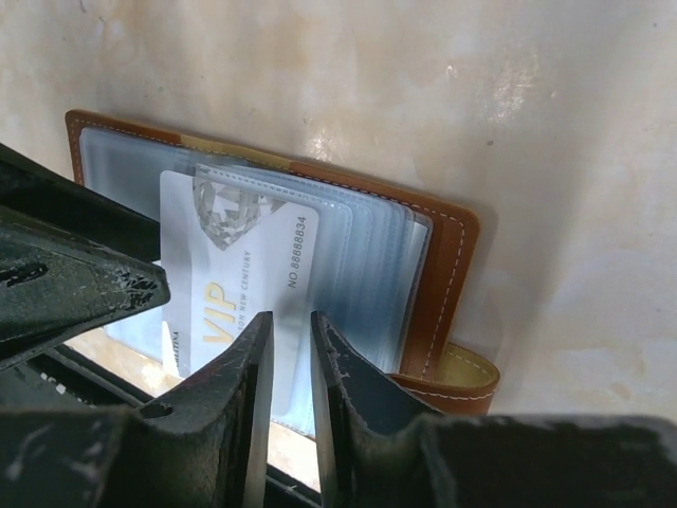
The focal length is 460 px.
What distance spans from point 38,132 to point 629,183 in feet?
0.750

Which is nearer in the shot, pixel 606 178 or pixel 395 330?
pixel 606 178

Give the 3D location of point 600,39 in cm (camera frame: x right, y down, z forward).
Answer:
(5.3, -4.4, 9.7)

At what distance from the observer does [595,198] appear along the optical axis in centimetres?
10.7

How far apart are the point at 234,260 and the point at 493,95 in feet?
0.294

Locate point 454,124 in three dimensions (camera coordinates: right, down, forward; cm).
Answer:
(2.8, -3.2, 11.6)

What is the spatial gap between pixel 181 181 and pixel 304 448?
11.5 centimetres

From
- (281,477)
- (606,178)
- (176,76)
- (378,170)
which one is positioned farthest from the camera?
(281,477)

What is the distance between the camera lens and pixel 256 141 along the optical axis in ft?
0.477

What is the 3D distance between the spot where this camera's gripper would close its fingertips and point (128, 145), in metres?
0.088

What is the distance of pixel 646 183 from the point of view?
0.333 feet

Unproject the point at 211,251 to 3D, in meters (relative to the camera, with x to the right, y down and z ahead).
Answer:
(-0.043, -0.001, 0.150)

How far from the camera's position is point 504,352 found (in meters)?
0.129

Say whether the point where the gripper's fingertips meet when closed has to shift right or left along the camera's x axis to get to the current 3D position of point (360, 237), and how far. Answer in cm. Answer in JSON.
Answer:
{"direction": "right", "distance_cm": 2.1}

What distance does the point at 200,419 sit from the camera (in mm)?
67

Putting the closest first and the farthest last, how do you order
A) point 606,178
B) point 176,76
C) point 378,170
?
point 606,178 → point 378,170 → point 176,76

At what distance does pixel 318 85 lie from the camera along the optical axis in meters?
0.129

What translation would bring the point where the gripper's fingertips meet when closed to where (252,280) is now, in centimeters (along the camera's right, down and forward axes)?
(-1.4, -1.3, 0.1)

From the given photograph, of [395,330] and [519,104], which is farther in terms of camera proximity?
[395,330]

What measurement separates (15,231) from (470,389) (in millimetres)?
127

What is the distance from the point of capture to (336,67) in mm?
125

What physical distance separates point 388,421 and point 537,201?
0.231 feet

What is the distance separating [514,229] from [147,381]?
0.192 meters

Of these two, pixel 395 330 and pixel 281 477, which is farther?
pixel 281 477

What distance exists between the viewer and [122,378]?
0.811 feet

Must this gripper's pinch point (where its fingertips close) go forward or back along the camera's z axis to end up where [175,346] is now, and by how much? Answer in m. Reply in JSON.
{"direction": "forward", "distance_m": 0.026}

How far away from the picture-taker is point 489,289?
0.412ft
